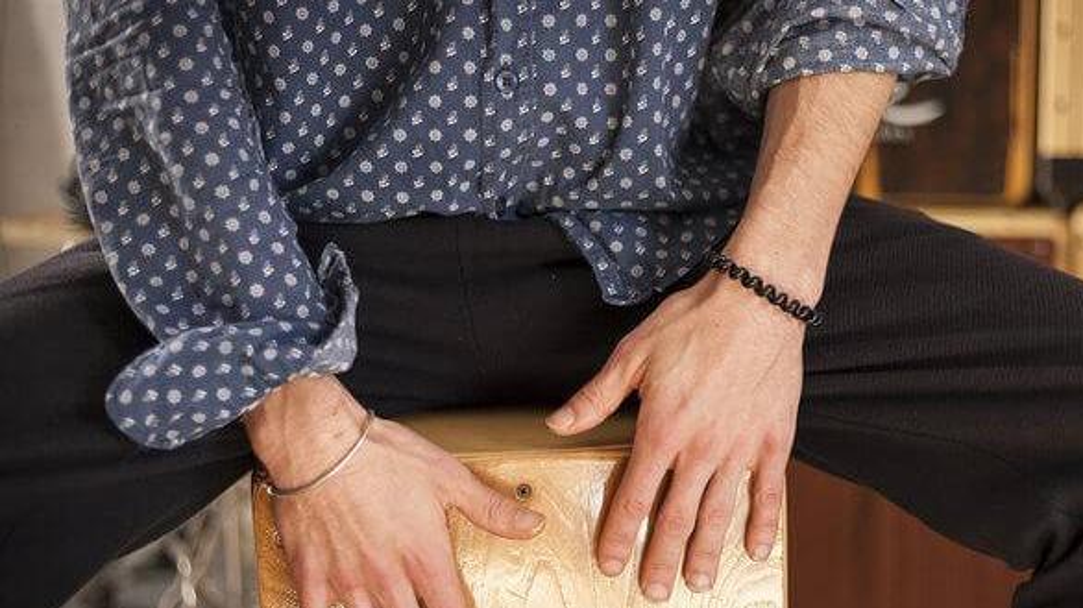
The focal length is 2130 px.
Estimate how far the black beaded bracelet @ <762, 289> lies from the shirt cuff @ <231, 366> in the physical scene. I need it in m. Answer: 0.277m.
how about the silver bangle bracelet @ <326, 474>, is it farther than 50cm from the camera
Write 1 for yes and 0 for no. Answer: 1
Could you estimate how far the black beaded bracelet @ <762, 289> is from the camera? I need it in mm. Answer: 1132mm.
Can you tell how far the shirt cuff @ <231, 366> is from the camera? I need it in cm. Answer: 107.1cm.
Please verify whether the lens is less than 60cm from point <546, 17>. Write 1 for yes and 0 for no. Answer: 0
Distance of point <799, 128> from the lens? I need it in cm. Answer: 117.1cm.
